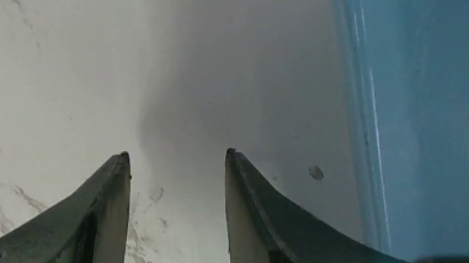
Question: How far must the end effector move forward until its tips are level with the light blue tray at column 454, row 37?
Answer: About 15mm

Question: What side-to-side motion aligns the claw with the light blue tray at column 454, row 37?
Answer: 75mm to the right

